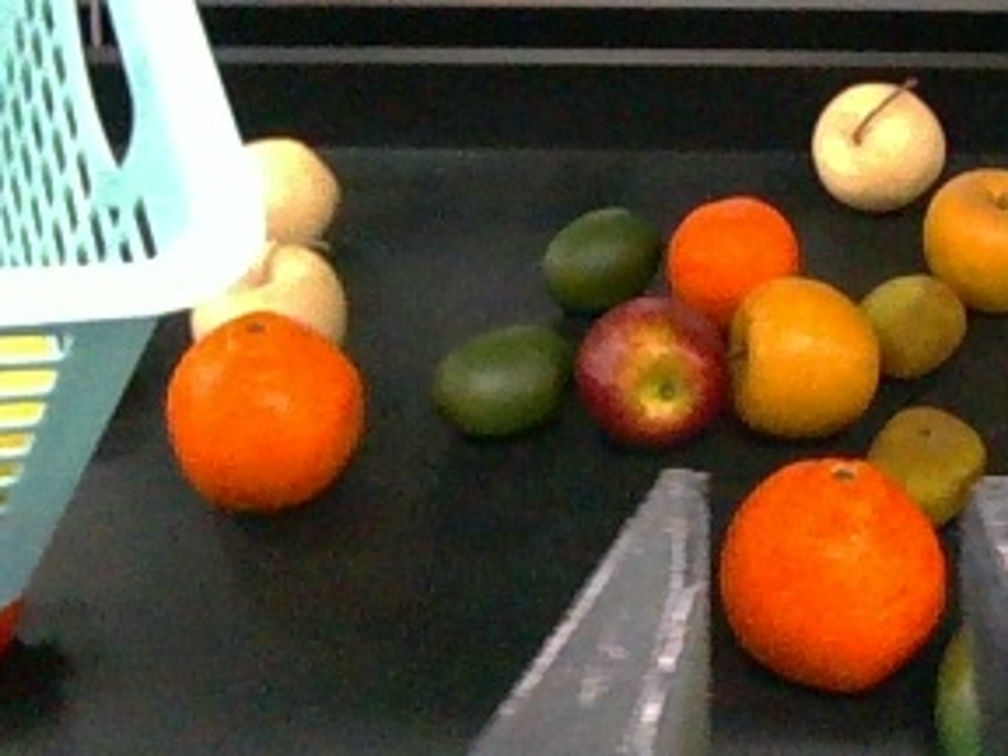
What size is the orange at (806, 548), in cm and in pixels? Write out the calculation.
Physical span ≈ 9.6 cm
Edges: (755, 487), (903, 664)
Span in pixels = √((903 − 755)² + (664 − 487)²) = 231 px
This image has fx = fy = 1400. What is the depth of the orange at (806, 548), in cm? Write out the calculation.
Depth = focal length × physical span ÷ span in pixels = 1400 × 9.6 ÷ 231 = 58.2 cm
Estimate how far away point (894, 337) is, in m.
0.784
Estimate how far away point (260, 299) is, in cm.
75.0
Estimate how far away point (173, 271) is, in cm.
34.4
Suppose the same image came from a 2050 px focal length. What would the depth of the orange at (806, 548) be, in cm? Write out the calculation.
Depth = focal length × physical span ÷ span in pixels = 2050 × 9.6 ÷ 231 = 85.2 cm
